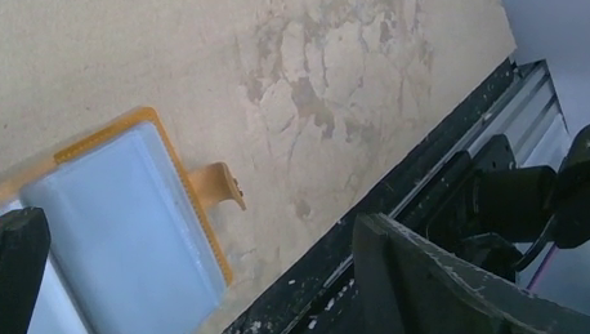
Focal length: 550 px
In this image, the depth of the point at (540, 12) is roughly seventy centimetres.
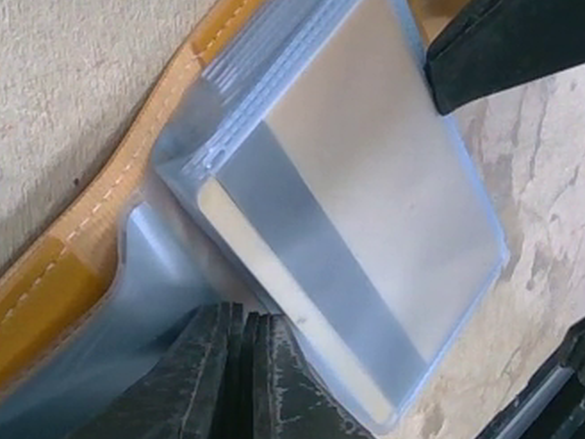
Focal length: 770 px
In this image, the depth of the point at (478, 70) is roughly sixteen centimetres.
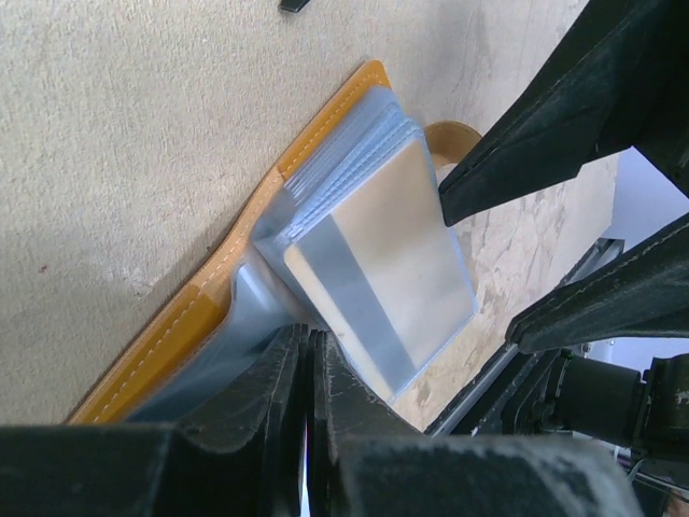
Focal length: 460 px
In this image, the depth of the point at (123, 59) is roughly ten centimetres.
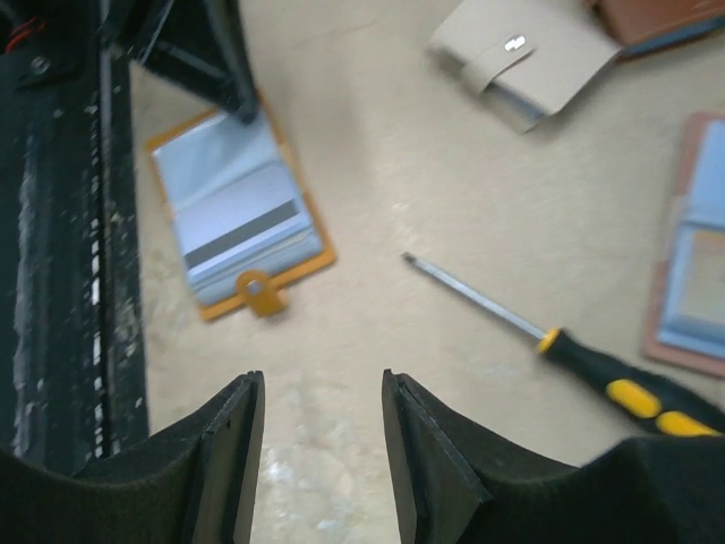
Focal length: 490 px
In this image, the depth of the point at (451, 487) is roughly eight centimetres.
